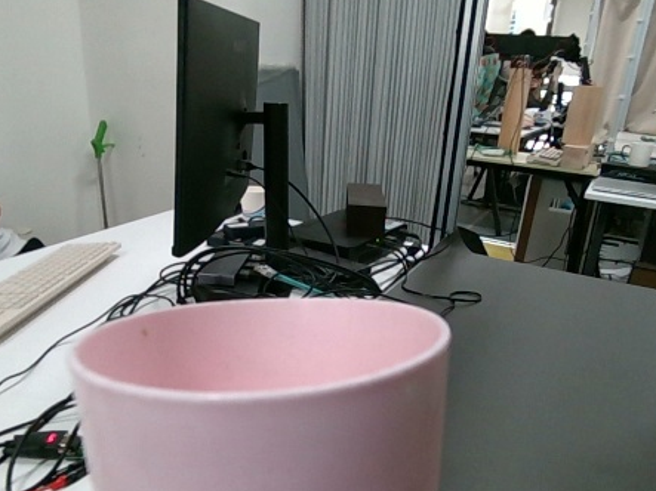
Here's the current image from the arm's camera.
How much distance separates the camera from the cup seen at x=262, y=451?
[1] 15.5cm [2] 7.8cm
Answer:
2
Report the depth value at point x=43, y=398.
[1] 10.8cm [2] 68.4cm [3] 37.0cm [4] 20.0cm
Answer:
2
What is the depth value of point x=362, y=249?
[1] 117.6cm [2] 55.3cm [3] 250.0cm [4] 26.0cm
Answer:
1
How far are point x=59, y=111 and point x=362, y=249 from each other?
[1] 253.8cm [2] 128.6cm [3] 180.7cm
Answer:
3
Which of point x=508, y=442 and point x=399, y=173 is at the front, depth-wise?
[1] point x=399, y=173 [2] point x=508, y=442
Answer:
2
